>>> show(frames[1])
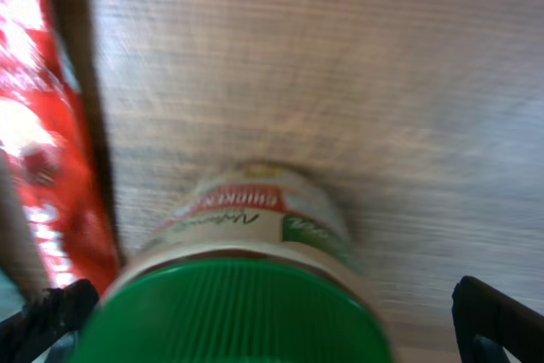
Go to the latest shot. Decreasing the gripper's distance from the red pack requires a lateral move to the left.
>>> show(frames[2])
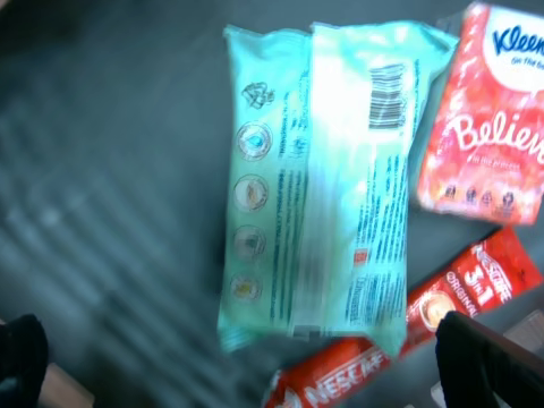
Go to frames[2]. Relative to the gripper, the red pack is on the right.
